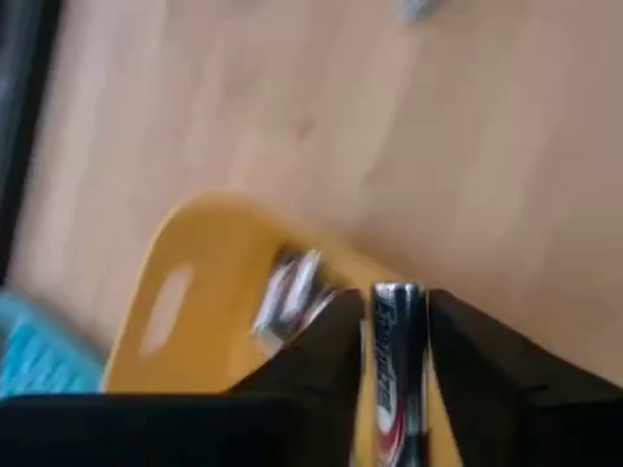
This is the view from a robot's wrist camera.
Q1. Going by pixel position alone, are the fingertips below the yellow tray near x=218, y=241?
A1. Yes.

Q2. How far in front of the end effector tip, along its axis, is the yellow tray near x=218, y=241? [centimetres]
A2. The yellow tray near x=218, y=241: 8.8 cm.

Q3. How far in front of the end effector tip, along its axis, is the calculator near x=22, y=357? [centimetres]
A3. The calculator near x=22, y=357: 16.8 cm.

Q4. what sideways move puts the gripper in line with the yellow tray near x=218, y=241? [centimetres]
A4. It comes to 7.5 cm to the left.

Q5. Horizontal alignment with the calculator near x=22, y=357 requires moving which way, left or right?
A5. From what I can see, left.

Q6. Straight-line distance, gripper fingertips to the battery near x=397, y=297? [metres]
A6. About 0.006 m from the battery near x=397, y=297.

